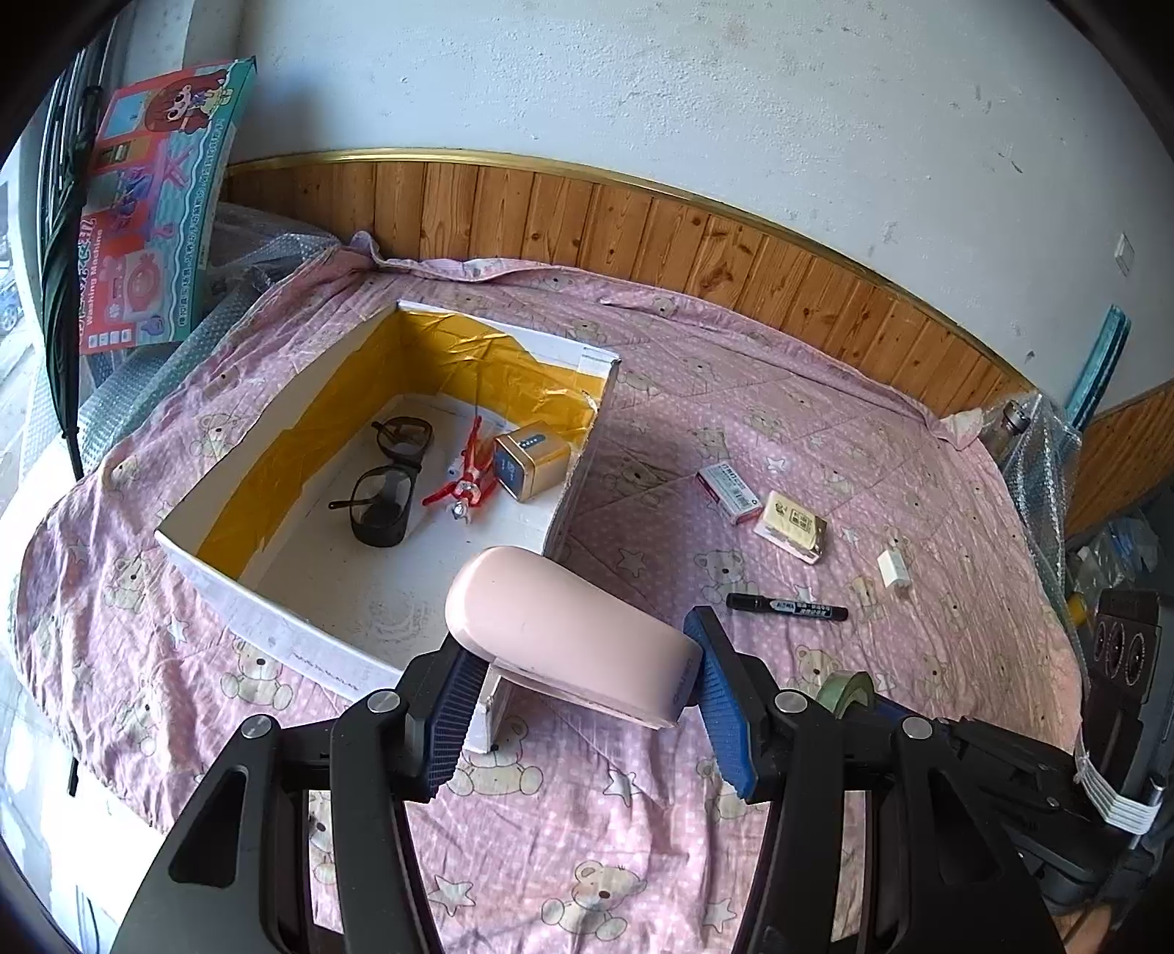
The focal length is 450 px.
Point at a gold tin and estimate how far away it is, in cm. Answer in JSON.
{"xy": [530, 461], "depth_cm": 37.2}
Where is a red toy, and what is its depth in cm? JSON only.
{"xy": [466, 477], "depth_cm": 37.9}
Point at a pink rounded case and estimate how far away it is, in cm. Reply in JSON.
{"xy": [564, 625], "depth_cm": 9.2}
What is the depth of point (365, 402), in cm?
39.0
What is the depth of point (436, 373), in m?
0.425
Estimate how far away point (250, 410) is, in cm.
38.3
